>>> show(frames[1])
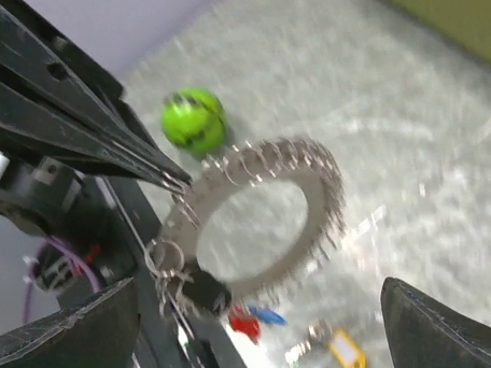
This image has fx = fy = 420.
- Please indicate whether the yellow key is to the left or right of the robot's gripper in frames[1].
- right
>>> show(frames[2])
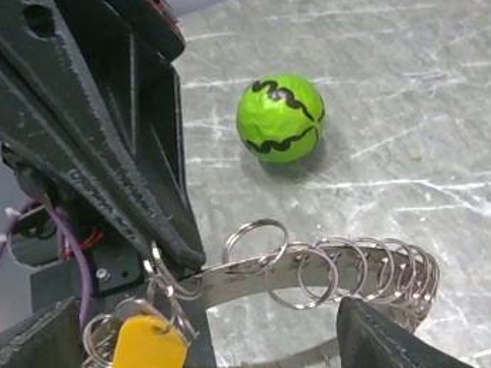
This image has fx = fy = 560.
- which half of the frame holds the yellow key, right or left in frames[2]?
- left
